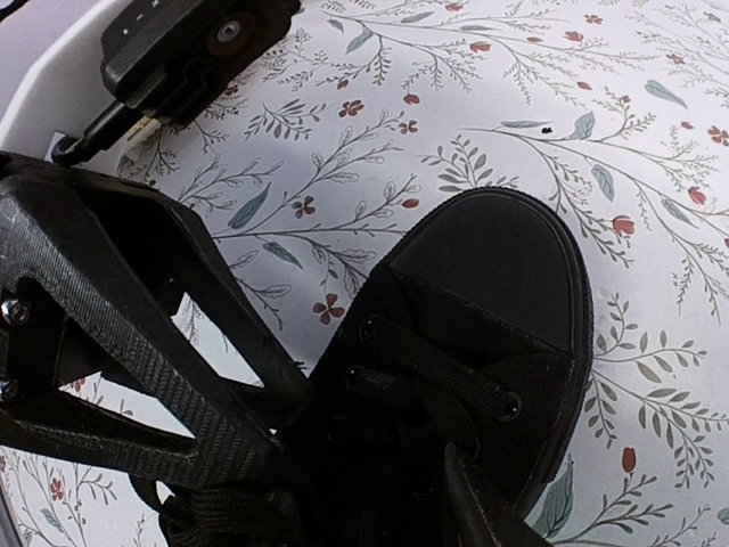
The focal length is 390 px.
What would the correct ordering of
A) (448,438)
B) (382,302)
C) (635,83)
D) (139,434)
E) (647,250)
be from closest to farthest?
(139,434) < (448,438) < (382,302) < (647,250) < (635,83)

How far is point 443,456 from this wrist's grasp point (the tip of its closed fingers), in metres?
0.020

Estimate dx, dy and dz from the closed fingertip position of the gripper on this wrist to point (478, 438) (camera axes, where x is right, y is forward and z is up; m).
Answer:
(0.030, 0.005, 0.006)

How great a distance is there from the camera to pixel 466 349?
106 millimetres

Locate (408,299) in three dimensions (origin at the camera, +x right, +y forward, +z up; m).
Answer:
(0.013, 0.116, -0.008)

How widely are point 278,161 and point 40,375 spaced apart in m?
0.186

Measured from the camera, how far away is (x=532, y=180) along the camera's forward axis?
17.5 cm

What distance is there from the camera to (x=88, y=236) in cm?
6.6

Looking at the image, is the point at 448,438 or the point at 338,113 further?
the point at 338,113

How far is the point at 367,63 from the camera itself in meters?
0.256

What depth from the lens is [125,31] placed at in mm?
70

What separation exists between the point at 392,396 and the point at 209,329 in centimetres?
12.1

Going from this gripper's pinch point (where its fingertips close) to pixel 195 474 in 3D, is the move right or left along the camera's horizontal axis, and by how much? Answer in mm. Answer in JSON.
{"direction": "left", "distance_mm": 36}

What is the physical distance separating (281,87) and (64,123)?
21.3cm

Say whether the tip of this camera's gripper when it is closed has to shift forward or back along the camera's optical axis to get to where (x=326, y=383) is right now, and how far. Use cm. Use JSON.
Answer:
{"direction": "forward", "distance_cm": 2.0}

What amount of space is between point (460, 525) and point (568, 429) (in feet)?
0.166

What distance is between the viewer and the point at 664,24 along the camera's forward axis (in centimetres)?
20.8

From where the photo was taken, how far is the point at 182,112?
0.310ft

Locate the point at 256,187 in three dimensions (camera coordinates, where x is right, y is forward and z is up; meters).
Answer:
(-0.065, 0.223, 0.050)

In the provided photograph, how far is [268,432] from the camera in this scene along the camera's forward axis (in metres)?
0.072

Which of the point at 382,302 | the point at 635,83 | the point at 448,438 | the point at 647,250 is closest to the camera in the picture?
the point at 448,438

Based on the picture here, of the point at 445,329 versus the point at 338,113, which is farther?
the point at 338,113

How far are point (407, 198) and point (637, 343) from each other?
126mm

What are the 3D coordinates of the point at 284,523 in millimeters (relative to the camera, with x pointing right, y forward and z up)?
(-19, 74, -57)

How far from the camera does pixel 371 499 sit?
3.54 inches

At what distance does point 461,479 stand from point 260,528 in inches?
1.76
